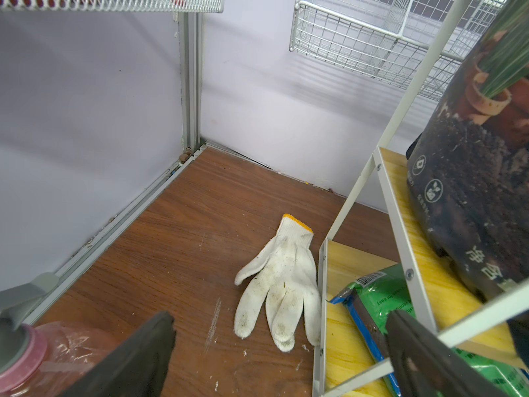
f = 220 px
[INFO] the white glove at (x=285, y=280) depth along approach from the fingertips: 17.6 cm.
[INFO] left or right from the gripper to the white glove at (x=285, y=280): Right.
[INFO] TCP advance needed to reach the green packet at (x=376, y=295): 11.7 cm.
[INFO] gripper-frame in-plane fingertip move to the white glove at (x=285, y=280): Right 1.4 cm, down 16.2 cm.
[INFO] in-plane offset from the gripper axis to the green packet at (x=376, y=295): Right 11.4 cm, down 12.2 cm.
